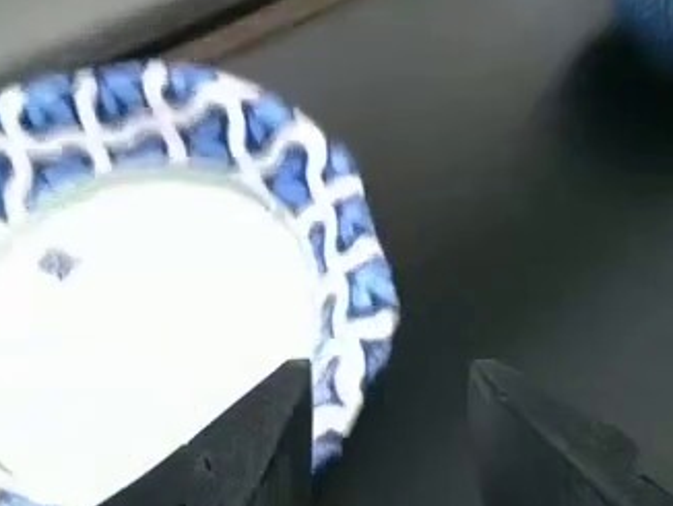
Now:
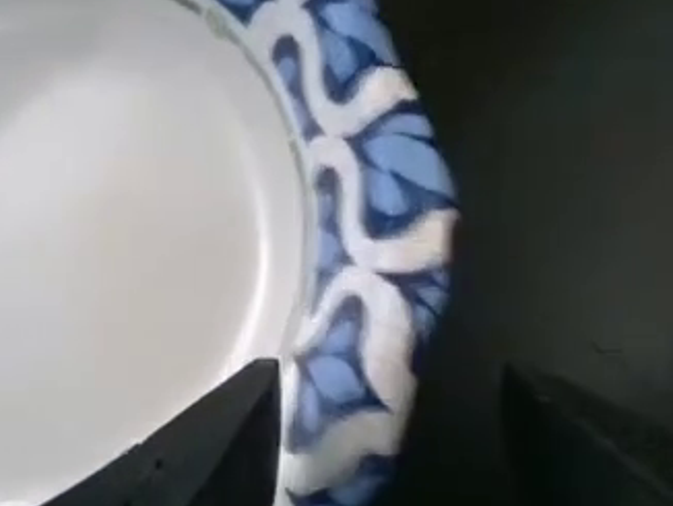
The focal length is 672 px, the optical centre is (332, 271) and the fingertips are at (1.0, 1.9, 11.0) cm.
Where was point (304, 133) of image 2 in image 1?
[320, 274]
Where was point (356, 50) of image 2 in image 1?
[355, 228]
